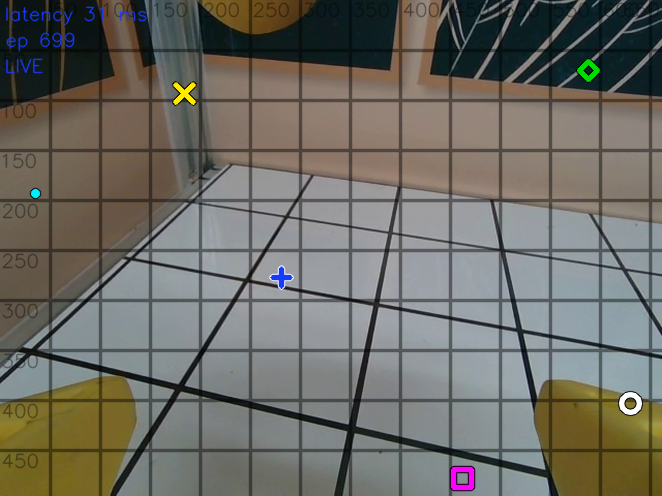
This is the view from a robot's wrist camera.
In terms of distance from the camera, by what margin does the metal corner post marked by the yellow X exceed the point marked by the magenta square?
26.6 centimetres

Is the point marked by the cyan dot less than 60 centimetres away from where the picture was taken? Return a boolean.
true

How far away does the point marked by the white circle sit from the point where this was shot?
7.7 centimetres

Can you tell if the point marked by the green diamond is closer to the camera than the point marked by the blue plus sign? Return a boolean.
false

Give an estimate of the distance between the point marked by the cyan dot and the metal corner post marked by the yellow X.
21.1 centimetres

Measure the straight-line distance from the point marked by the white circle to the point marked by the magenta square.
14.4 centimetres

